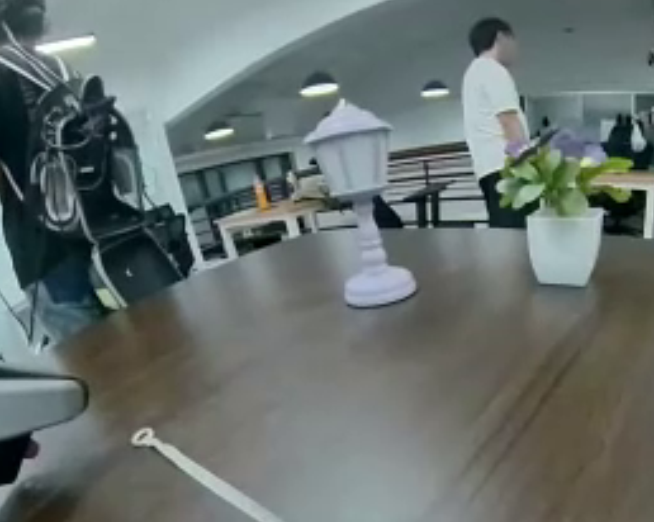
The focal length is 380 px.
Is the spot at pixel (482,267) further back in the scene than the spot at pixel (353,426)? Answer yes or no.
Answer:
Yes.
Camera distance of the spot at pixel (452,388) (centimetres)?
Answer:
21.0 cm.
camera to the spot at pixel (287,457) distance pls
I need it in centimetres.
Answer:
19.0 cm.
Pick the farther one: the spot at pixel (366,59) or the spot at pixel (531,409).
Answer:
The spot at pixel (366,59).
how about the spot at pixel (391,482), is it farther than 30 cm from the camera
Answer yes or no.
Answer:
No.
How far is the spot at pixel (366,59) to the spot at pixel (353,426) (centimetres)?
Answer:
582.7 cm.
